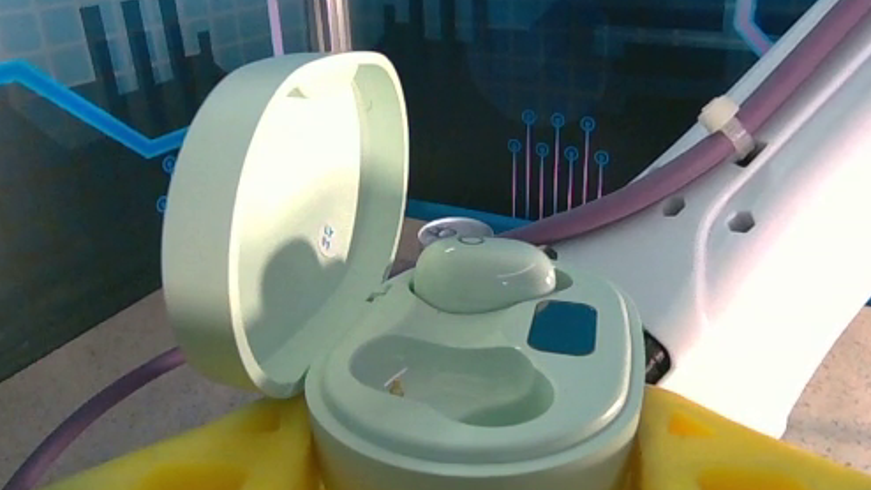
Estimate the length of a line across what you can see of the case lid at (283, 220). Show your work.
True size ≈ 3.7 cm
Opposite edges: (257, 388), (309, 56)
Apparent size = sqrt((309 - 257)^2 + (388 - 56)^2) = 336 px
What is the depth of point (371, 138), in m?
0.113
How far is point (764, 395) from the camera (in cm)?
16.0
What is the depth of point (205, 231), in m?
0.064
